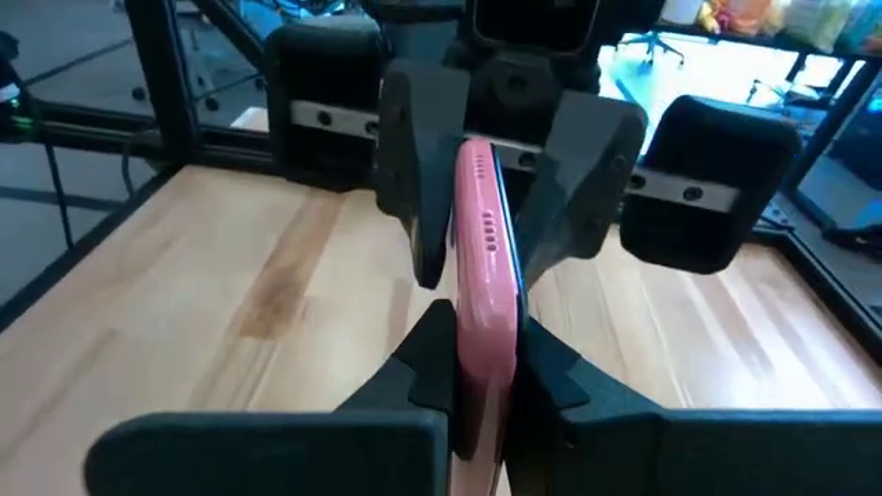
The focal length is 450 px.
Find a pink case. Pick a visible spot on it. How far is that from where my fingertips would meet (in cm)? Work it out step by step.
Where the fingertips would meet: pixel (482, 325), depth ~ 10.9 cm
Pink case: pixel (485, 262), depth ~ 8.4 cm
Forward = object depth - fingertip depth = 8.4 - 10.9 = -2.5 cm
Right of the fingertips ~ -0.2 cm
Down from the fingertips ~ -1.6 cm
Straight-line distance = sqrt(forward**2 + right**2 + down**2) = sqrt((-2.5)**2 + (-0.2)**2 + (-1.6)**2) = 3.0 cm
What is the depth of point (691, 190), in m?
0.161
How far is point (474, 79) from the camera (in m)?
0.164
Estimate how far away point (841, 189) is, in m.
2.428
